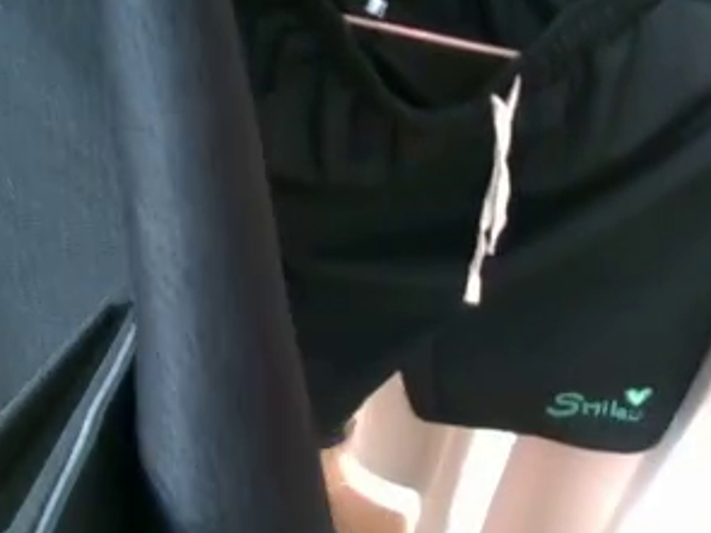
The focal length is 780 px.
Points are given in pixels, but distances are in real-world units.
The straight-line distance between point (651, 514) and point (543, 483) is 16.4cm.
The camera's distance to point (642, 362) comes out to 60.4cm.
The real-world distance between point (300, 148) and point (362, 174) is approximately 4.5cm.
The camera's distance to point (300, 148) comes out to 51.9cm.
Between point (690, 34) and point (651, 514), the one lying at greater depth is point (651, 514).
The real-world distance between point (451, 370) and point (642, 362) is approximately 15.7cm.
Judging by eye, point (362, 174) is 52.6cm from the camera.
Looking through the camera, point (543, 483) is about 87.3cm away.
